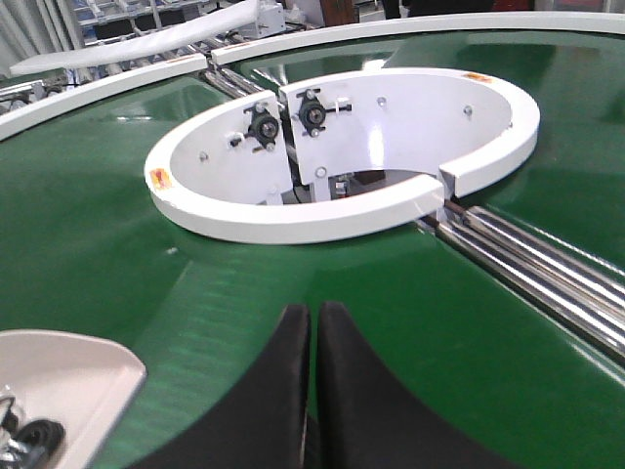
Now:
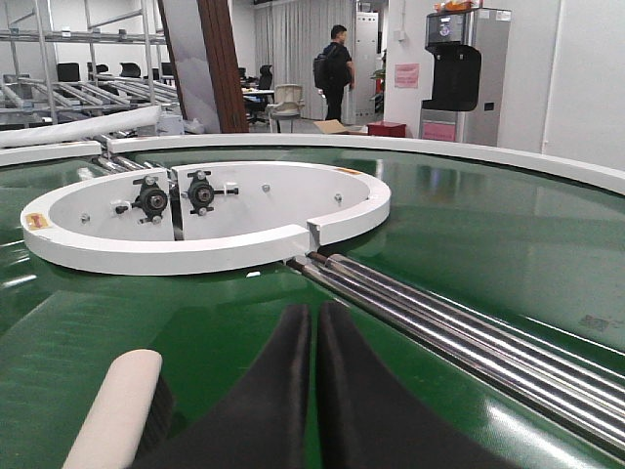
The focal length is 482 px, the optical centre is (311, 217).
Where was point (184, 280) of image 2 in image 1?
[310, 249]
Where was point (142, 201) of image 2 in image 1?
[254, 131]
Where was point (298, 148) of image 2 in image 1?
[414, 35]
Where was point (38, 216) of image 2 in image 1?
[161, 172]
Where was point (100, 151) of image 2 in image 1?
[206, 65]
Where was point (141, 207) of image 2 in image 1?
[254, 136]
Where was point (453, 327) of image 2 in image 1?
out of view
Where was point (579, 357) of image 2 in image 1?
out of view
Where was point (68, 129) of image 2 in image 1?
[173, 36]
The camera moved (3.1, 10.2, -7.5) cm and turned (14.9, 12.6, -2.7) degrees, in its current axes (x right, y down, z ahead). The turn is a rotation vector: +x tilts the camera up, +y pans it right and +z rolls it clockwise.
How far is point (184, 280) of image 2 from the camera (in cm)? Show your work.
Same point in image 1: (310, 249)
Lens distortion: small
Corrected for the turn = (310, 249) rotated by (-14.9, -12.6, 2.7) degrees = (194, 381)
Disparity in y = 381 - 280 = 101 px
Pixels from centre = 381 - 217 = 164 px
Depth = (focal length * move down - pixels from centre * move ahead) / disparity = (482 * 10.2 - 164 * (-7.5)) / 101 = (4916.4 - (-1230)) / 101 = 6146.4 / 101 = 60.9 cm
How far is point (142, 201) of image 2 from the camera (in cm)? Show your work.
Same point in image 1: (254, 131)
Lens distortion: small
Corrected for the turn = (254, 131) rotated by (-14.9, -12.6, 2.7) degrees = (144, 251)
Disparity in y = 251 - 201 = 50 px
Pixels from centre = 251 - 217 = 34 px
Depth = (focal length * move down - pixels from centre * move ahead) / disparity = (482 * 10.2 - 34 * (-7.5)) / 50 = (4916.4 - (-255)) / 50 = 5171.4 / 50 = 103.4 cm
